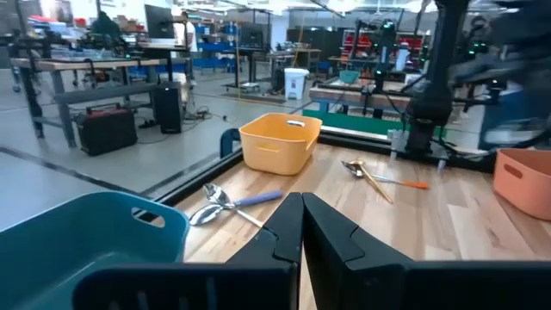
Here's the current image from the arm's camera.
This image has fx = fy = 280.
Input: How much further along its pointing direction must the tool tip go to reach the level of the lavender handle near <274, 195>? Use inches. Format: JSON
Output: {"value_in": 13}
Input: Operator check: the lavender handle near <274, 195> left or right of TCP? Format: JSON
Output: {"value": "left"}
